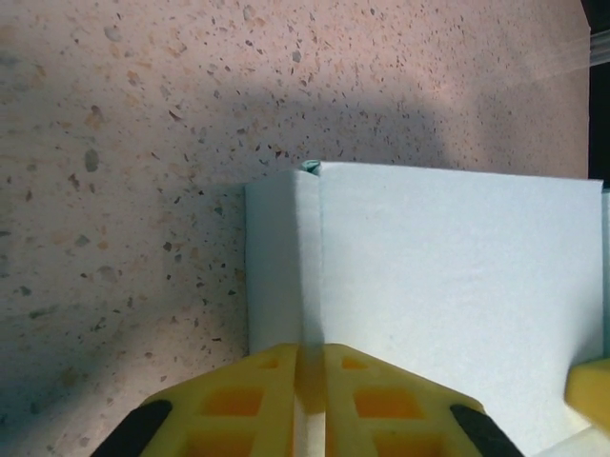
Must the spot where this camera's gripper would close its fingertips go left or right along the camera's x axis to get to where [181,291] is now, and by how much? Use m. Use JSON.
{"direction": "left", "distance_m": 0.037}

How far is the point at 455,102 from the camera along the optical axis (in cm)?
24.0

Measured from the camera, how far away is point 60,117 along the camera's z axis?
3.41 inches

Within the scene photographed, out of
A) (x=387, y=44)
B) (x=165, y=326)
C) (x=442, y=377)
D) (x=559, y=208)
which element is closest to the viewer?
(x=165, y=326)

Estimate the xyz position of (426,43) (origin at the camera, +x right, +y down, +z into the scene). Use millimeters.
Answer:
(70, -107, 213)

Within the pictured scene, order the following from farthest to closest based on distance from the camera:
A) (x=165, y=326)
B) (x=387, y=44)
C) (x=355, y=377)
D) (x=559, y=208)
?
1. (x=387, y=44)
2. (x=559, y=208)
3. (x=165, y=326)
4. (x=355, y=377)

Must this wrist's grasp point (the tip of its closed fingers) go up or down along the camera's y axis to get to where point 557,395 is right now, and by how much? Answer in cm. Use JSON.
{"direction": "down", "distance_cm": 3.9}

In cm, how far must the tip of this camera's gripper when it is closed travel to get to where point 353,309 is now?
2.1

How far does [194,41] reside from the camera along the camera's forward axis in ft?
0.365

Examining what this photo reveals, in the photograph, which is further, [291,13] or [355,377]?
[291,13]

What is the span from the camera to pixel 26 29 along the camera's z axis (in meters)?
0.082

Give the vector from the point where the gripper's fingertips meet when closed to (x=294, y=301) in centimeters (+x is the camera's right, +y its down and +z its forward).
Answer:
(-0.4, -1.5, 0.2)

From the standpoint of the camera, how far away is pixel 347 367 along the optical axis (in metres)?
0.077

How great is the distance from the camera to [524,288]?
0.146 m

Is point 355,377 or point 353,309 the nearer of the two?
point 355,377

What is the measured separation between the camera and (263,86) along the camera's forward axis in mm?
129

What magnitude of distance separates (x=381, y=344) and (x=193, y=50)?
104 mm

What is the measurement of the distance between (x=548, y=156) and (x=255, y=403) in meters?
0.460

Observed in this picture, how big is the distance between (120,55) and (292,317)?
0.082 meters

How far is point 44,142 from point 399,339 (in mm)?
109

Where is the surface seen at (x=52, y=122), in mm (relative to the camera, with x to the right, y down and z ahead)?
(-59, -25, 86)

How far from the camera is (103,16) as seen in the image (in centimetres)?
9.3

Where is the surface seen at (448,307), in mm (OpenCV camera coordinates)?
(49, 27, 125)

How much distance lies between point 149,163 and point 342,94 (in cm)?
9.2

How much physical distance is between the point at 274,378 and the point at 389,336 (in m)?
0.051

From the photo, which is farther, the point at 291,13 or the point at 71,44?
the point at 291,13

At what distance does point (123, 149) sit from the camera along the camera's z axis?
0.097m
